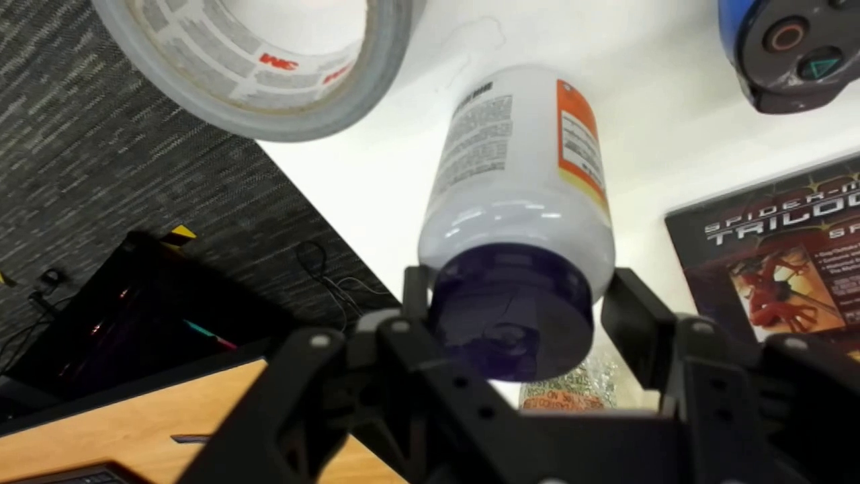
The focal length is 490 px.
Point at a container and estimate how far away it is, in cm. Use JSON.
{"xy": [524, 154], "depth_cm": 15.2}
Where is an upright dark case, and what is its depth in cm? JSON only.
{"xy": [739, 255], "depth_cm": 21.0}
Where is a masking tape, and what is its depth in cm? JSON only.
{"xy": [269, 128], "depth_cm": 18.3}
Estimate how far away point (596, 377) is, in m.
0.28
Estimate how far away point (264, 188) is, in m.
1.26
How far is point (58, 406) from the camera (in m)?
0.64
